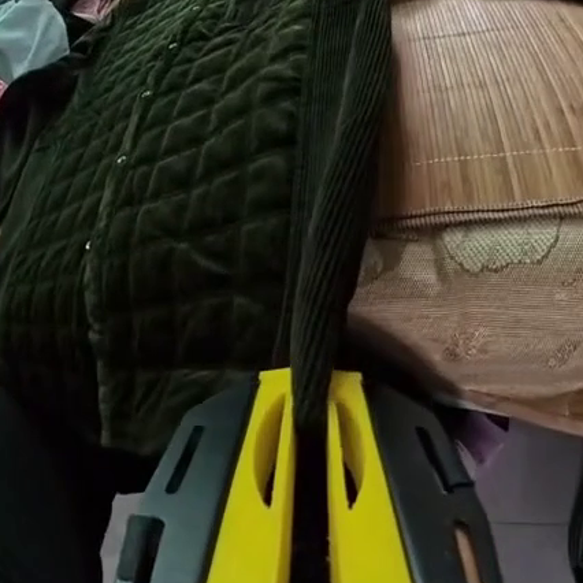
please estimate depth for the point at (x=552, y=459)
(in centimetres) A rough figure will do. 58 cm.
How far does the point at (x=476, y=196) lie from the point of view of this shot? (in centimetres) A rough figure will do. 21 cm.
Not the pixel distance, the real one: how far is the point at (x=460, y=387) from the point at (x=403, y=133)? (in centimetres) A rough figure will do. 19 cm.
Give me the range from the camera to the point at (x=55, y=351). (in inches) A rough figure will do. 15 in.
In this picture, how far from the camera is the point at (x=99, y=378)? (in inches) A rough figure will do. 13 in.
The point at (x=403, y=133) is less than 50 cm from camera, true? Yep.
